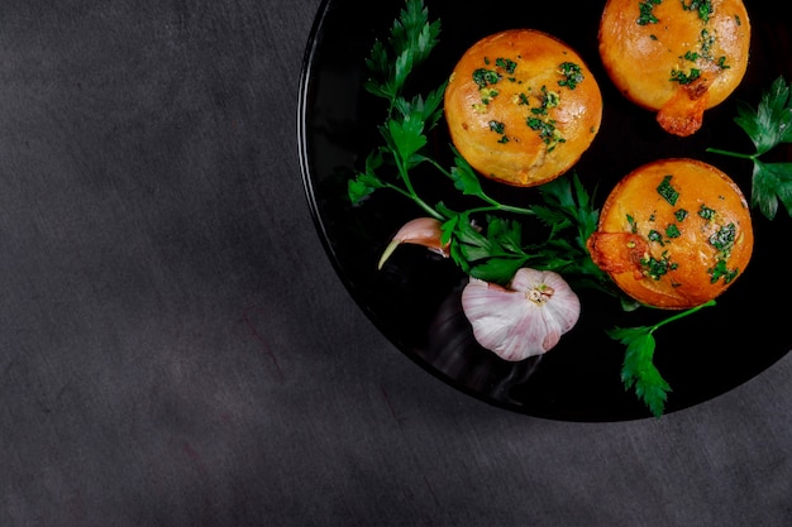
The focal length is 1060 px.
1. If I'm looking through this camera, how far away is the parsley sprig seen at (644, 362)? Reply in plain English.
20.1 inches or so.
2. Distance of the surface at (315, 188) from the lens? Reply in plain English.
The depth is 20.1 inches.
3. Straight-line distance, the parsley sprig seen at (644, 362) to the green stem seen at (681, 315)? Reply in plain English.
About 1.1 inches, straight-line.
4. Work out how far the surface at (181, 39) is from the camera's viewpoint. Reply in plain English.
Depth: 22.4 inches.
5. Determine the distance from the round pastry bun seen at (673, 234) to the surface at (315, 188). Reply in plain English.
About 6.7 inches.
6. How far is the round pastry bun seen at (673, 234) from me, looking through this camera? Reply in plain English.
Roughly 19.0 inches.
7. What depth does the camera see the green stem seen at (681, 315) at? Reply in plain English.
Around 20.1 inches.
